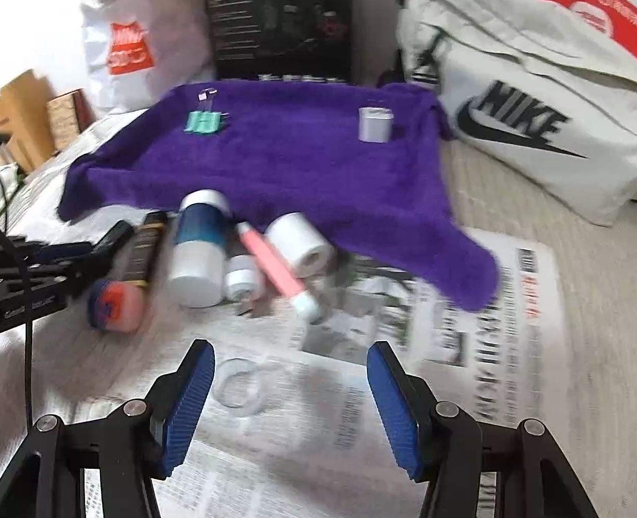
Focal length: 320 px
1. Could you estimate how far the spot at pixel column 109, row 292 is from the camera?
168 millimeters
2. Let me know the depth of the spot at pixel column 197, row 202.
199 millimeters
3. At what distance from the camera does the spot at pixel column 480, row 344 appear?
168 millimeters
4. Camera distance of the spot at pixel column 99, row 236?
233 millimeters
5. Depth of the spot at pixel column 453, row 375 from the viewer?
157 millimeters
